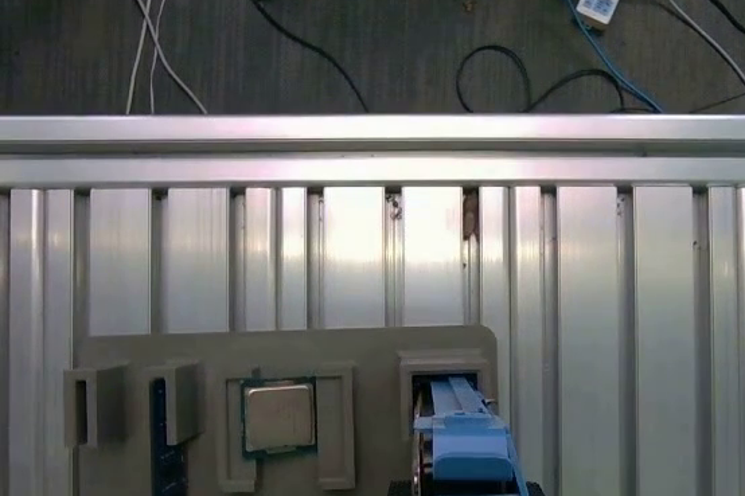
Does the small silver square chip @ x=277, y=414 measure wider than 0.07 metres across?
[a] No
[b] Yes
a
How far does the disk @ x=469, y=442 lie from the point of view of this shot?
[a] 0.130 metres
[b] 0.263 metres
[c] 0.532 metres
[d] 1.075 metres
a
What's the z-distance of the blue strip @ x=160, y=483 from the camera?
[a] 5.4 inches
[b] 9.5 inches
b
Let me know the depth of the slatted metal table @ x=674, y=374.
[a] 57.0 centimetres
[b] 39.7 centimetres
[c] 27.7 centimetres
c
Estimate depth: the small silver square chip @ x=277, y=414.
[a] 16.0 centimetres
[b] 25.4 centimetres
b
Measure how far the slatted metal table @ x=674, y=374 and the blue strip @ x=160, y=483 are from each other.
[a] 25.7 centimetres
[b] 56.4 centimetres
a
